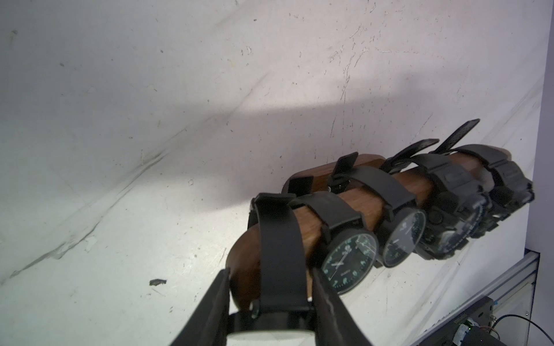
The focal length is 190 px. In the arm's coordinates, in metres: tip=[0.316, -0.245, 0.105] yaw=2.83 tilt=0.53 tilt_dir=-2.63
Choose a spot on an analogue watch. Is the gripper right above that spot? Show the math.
Analogue watch: pixel (349, 261)
Where the gripper would land: (272, 280)
Error right in the picture ≈ 0.035 m
Error up in the picture ≈ 0.010 m
Picture right, in the arm's axes = (cos(yaw), sin(yaw)) = (cos(2.83), sin(2.83)) = (-0.952, 0.307)
Picture up, in the arm's axes = (-sin(yaw), cos(yaw)) = (-0.307, -0.952)
Move = error right × picture right + error up × picture up = 0.035 × (-0.952, 0.307) + 0.010 × (-0.307, -0.952) = (-0.036, 0.001) m
Target = tip + move = (0.316, -0.245) + (-0.036, 0.001) = (0.280, -0.244) m
Length of the move = √((-0.036)² + 0.001²) = 0.036 m
Lined up (within 0.02 m)? 0.036 ≥ 0.02, so no
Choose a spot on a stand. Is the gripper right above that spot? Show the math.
Stand: pixel (370, 204)
Where the gripper would land: (272, 280)
Error right in the picture ≈ 0.056 m
Error up in the picture ≈ 0.031 m
Picture right, in the arm's axes = (cos(yaw), sin(yaw)) = (cos(2.83), sin(2.83)) = (-0.952, 0.307)
Picture up, in the arm's axes = (-sin(yaw), cos(yaw)) = (-0.307, -0.952)
Move = error right × picture right + error up × picture up = 0.056 × (-0.952, 0.307) + 0.031 × (-0.307, -0.952) = (-0.063, -0.012) m
Target = tip + move = (0.316, -0.245) + (-0.063, -0.012) = (0.253, -0.257) m
Length of the move = √((-0.063)² + (-0.012)²) = 0.064 m
Lined up (within 0.02 m)? 0.064 ≥ 0.02, so no
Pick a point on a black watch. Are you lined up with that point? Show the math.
Black watch: pixel (278, 239)
Where the gripper would land: (272, 280)
Error right in the picture ≈ -0.004 m
Error up in the picture ≈ 0.027 m
Picture right, in the arm's axes = (cos(yaw), sin(yaw)) = (cos(2.83), sin(2.83)) = (-0.952, 0.307)
Picture up, in the arm's axes = (-sin(yaw), cos(yaw)) = (-0.307, -0.952)
Move = error right × picture right + error up × picture up = -0.004 × (-0.952, 0.307) + 0.027 × (-0.307, -0.952) = (-0.004, -0.027) m
Target = tip + move = (0.316, -0.245) + (-0.004, -0.027) = (0.312, -0.272) m
Length of the move = √((-0.004)² + (-0.027)²) = 0.027 m
Lined up (within 0.02 m)? 0.027 ≥ 0.02, so no
